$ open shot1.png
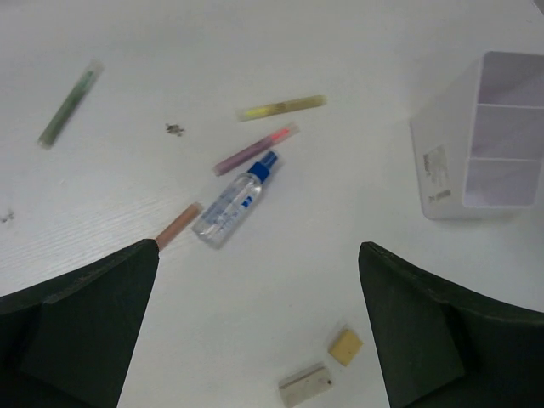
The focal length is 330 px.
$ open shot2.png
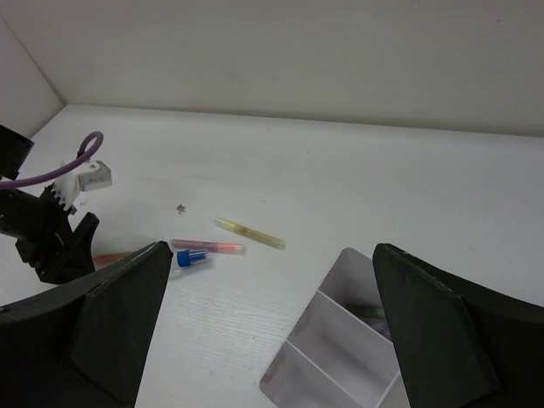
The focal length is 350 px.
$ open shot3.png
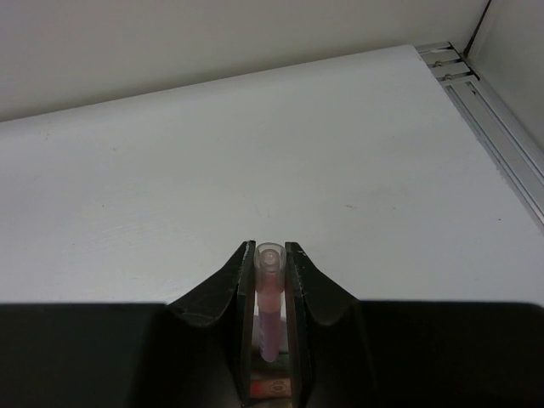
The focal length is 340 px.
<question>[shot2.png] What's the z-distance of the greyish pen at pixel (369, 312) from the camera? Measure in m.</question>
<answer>0.365 m</answer>
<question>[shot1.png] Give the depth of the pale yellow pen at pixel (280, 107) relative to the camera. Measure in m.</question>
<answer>0.414 m</answer>
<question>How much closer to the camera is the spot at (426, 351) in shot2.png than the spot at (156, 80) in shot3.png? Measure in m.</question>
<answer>0.363 m</answer>
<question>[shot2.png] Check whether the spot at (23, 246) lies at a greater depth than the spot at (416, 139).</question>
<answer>no</answer>
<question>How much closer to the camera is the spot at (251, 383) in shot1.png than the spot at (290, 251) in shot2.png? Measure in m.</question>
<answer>0.142 m</answer>
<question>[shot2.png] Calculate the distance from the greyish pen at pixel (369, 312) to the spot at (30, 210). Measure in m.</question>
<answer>0.410 m</answer>
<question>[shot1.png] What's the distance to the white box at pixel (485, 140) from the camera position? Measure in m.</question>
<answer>0.422 m</answer>
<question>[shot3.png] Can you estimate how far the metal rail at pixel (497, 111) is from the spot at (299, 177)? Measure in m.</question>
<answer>0.288 m</answer>
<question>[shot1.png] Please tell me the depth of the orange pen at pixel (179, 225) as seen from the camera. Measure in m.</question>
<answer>0.366 m</answer>
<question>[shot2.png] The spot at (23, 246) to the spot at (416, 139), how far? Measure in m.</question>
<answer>0.609 m</answer>
